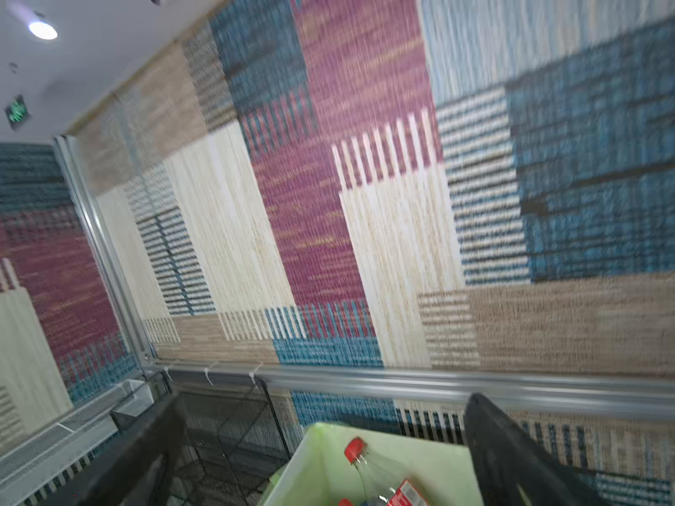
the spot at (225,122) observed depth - 440 mm
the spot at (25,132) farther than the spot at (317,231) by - 111 mm
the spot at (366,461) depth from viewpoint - 446 mm
